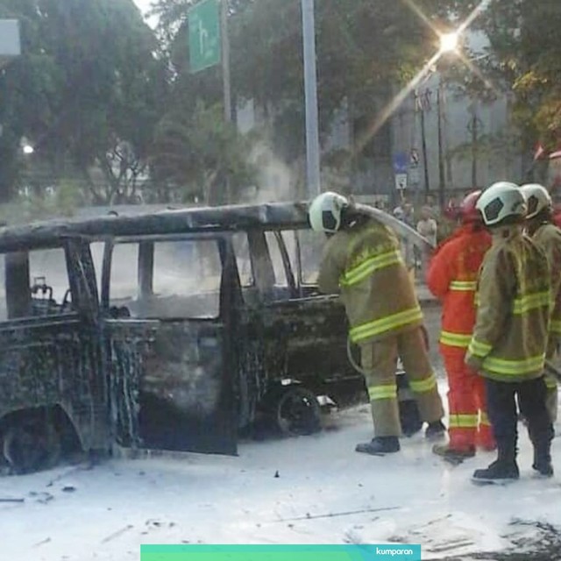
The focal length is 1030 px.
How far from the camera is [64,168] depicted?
120 ft

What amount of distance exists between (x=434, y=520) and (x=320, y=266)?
1.97 metres

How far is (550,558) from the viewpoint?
4434 mm

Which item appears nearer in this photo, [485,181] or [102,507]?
[102,507]

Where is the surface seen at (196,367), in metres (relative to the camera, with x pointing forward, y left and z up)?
(5.94, 0.48, -0.50)

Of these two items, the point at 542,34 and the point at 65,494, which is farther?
the point at 542,34

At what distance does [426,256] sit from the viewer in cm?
704

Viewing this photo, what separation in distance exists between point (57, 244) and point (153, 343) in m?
0.89

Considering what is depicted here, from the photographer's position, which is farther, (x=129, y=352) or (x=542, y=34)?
(x=542, y=34)

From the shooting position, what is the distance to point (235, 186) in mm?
26375

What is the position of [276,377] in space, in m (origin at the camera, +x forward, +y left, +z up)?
(6.52, 0.02, -0.61)

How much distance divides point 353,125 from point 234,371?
98.7 ft

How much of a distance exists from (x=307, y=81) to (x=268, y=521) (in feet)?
35.9

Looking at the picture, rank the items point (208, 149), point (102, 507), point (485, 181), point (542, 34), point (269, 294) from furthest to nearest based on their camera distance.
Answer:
point (485, 181) > point (208, 149) > point (542, 34) > point (269, 294) > point (102, 507)

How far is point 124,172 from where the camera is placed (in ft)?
130

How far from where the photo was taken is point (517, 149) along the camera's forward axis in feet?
90.8

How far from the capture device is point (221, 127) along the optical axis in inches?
1019

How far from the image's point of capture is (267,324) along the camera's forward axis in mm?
6453

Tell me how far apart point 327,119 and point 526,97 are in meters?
11.8

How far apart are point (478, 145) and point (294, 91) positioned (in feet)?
19.2

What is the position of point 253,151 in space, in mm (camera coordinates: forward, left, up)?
(27844, 724, 3501)

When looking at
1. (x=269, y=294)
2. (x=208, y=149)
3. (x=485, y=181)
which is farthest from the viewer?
(x=485, y=181)

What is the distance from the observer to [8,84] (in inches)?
1232
